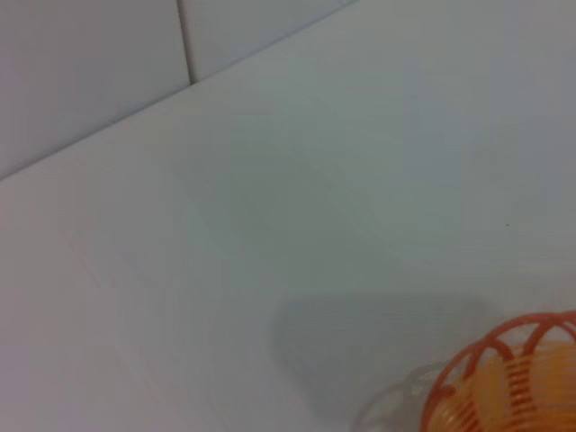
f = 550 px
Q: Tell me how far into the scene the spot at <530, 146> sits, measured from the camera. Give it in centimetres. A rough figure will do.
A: About 32 cm from the camera.
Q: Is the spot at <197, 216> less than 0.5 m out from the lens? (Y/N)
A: Y
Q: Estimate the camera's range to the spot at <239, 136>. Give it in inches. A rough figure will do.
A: Somewhere near 13 in.
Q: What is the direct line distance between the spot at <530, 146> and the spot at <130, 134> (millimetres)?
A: They're about 237 mm apart.
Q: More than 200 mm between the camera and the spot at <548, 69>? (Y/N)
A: Y
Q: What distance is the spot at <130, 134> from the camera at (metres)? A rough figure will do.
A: Roughly 0.33 m.
